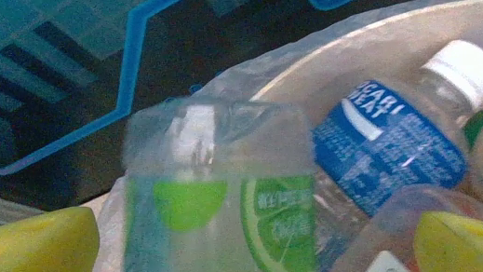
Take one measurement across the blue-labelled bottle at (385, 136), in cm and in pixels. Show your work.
Physical size ≈ 4.9 cm
Edge pixels: (354, 90), (418, 183)
Size in the image = √((418 - 354)² + (183 - 90)²) = 113 px
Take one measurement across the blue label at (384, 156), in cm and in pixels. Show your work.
Physical size ≈ 4.4 cm
Edge pixels: (347, 194), (424, 117)
Size in the image = √((424 - 347)² + (194 - 117)²) = 109 px
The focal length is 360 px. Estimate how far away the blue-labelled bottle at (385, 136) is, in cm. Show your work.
Depth = focal length × physical size / size in the image = 360 × 4.9 / 113 = 15.6 cm
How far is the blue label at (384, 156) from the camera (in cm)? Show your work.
Depth = focal length × physical size / size in the image = 360 × 4.4 / 109 = 14.5 cm
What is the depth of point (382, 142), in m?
0.147
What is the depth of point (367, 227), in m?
0.140
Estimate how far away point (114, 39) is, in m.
0.357
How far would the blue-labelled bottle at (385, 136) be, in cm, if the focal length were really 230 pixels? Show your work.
Depth = focal length × physical size / size in the image = 230 × 4.9 / 113 = 10.0 cm
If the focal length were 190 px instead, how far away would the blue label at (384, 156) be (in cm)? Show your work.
Depth = focal length × physical size / size in the image = 190 × 4.4 / 109 = 7.7 cm
